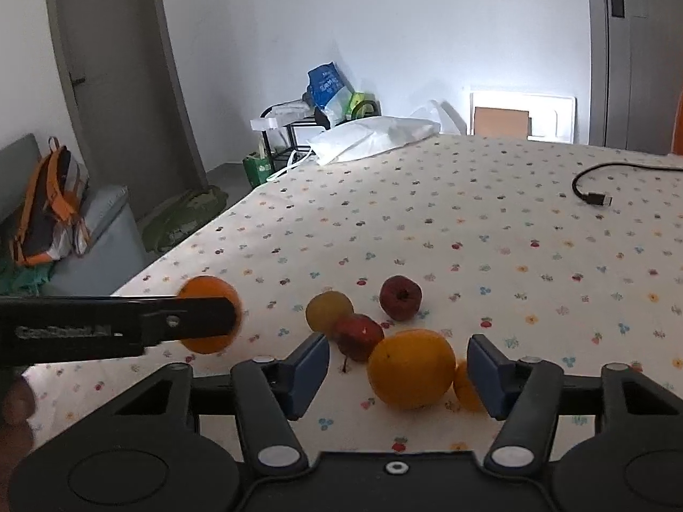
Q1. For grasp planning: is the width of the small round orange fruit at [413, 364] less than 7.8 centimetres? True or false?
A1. true

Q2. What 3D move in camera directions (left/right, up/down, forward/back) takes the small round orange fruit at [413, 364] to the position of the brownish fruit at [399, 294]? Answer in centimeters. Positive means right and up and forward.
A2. -0.6, 2.2, 6.1

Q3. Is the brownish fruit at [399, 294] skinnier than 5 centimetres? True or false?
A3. true

